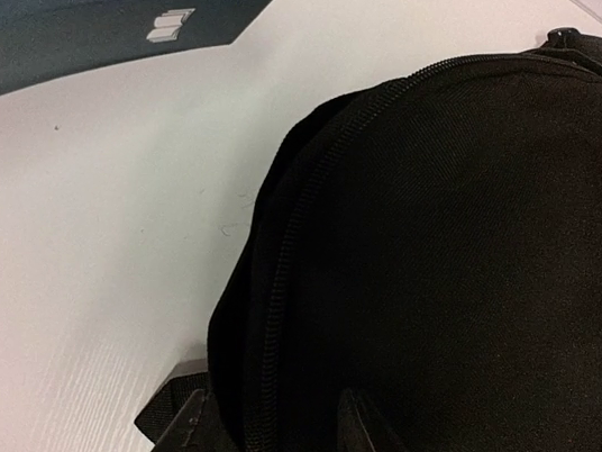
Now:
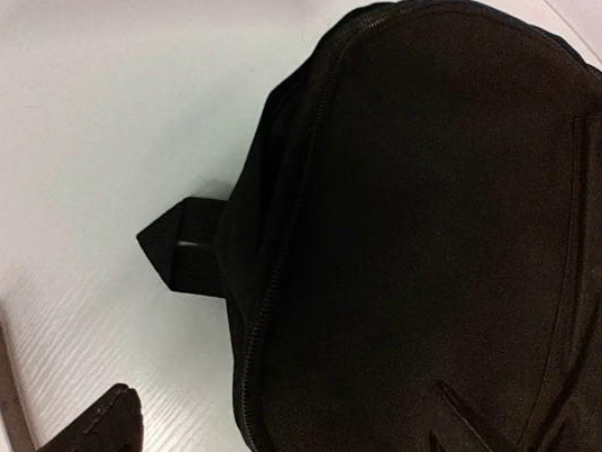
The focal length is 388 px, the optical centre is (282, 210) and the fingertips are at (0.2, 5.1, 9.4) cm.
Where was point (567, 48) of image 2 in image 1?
[585, 63]
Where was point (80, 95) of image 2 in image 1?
[24, 271]
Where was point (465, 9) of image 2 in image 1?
[457, 77]
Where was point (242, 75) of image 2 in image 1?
[189, 200]
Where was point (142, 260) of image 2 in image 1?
[147, 443]
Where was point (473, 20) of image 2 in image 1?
[470, 87]
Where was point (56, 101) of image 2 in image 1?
[4, 284]
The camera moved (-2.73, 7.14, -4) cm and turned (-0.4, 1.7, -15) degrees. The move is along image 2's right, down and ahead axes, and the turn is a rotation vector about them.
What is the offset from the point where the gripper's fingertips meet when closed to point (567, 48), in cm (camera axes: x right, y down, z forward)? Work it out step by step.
In image 1: (585, 63)
Lens distortion: too large to triangulate
Depth ~ 18.1 cm
Right of the camera ~ 17.7 cm
Down from the camera ~ -10.0 cm
Offset = (right, down, depth) - fingertips = (17.7, -10.0, 18.1) - (0.2, 5.1, 9.4) = (17.5, -15.1, 8.7) cm
Would the fingertips close on that exact spot? no
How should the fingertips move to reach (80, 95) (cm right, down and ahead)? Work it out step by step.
In image 1: (24, 271)
Lens distortion: too large to triangulate
Depth ~ 22.8 cm
Right of the camera ~ -13.6 cm
Down from the camera ~ -7.7 cm
Offset = (right, down, depth) - fingertips = (-13.6, -7.7, 22.8) - (0.2, 5.1, 9.4) = (-13.8, -12.8, 13.4) cm
Would the fingertips close on that exact spot? no
